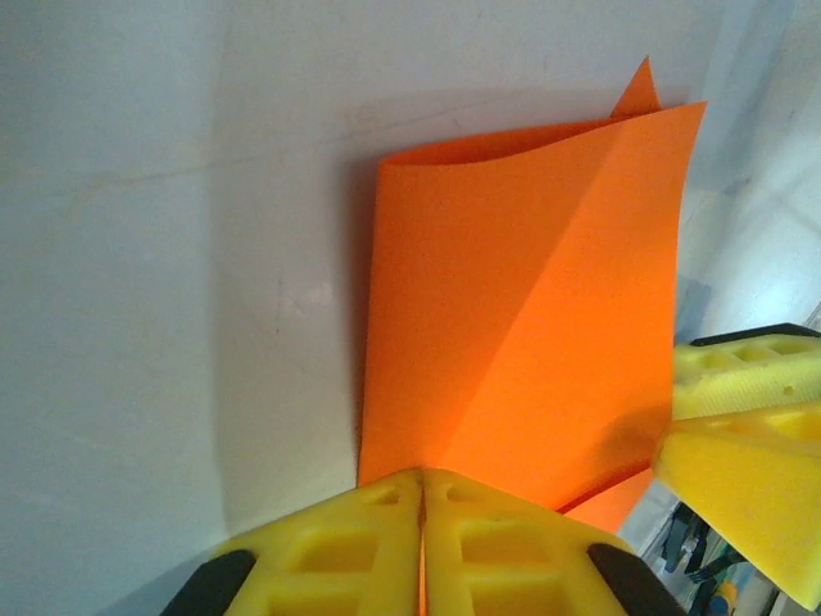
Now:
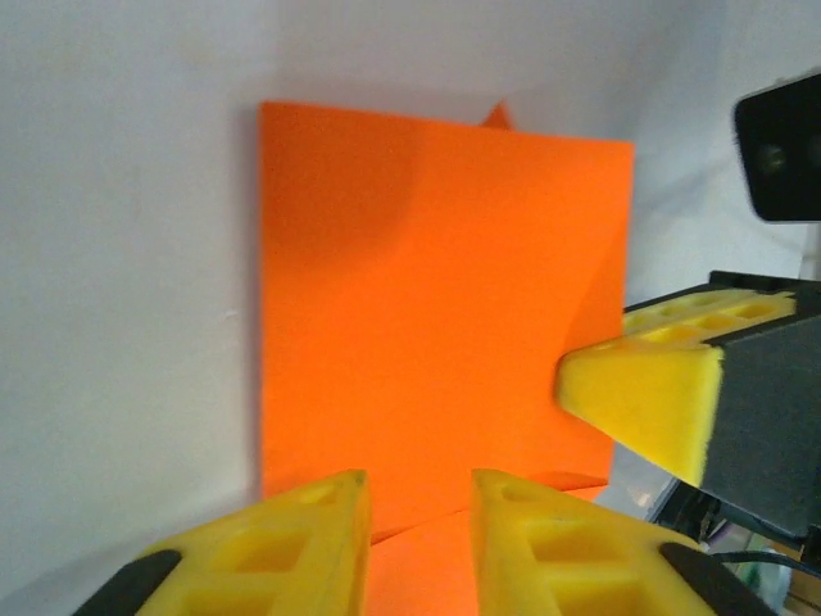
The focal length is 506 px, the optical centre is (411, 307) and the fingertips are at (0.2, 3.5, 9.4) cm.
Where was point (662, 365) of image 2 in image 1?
[790, 467]
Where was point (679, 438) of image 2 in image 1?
[797, 555]
